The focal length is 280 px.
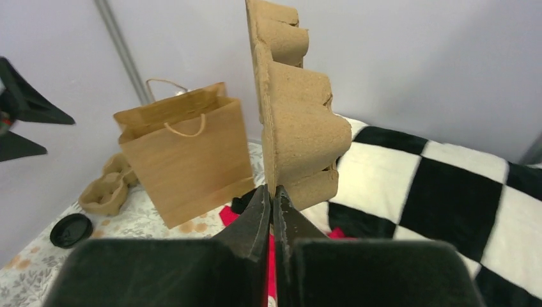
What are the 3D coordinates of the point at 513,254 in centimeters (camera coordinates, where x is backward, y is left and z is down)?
(-47.0, -41.2, 16.8)

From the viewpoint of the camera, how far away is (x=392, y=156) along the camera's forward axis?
58.9 cm

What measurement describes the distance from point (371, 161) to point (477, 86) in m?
0.301

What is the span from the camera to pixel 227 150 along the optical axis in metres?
0.666

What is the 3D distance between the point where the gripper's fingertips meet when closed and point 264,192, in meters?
0.020

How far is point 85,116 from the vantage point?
845 millimetres

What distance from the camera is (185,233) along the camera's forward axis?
0.722 m

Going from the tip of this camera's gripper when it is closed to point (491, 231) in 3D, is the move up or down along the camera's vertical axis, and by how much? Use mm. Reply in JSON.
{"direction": "down", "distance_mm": 115}

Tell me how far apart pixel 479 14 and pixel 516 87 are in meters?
0.187

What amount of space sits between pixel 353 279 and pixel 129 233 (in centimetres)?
82.7

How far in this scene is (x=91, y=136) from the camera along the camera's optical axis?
878 millimetres

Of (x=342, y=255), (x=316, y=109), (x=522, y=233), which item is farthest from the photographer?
(x=522, y=233)

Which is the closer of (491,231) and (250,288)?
(250,288)

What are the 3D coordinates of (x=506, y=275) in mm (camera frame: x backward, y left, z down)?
(-468, -399, 204)

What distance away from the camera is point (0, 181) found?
2.226 ft

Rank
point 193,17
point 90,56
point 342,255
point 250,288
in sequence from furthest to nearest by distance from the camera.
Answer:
point 90,56, point 193,17, point 250,288, point 342,255

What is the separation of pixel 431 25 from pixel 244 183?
574 mm

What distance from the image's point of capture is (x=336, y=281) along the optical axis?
0.030 meters

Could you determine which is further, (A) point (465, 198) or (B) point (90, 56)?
(B) point (90, 56)

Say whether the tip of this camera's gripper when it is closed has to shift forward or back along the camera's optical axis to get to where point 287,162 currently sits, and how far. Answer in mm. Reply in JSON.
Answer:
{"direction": "back", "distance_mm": 22}

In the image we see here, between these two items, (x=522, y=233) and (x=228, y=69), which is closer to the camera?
(x=522, y=233)

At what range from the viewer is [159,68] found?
92.2cm

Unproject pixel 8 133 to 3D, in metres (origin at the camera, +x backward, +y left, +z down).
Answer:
(-0.427, 0.414, -0.036)

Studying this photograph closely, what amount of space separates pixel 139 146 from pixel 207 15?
41.7 centimetres

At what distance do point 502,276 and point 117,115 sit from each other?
0.791 metres

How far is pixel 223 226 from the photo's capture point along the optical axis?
73.2cm

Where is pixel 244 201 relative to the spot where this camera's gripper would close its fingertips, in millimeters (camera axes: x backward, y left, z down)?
(-618, 80, 105)
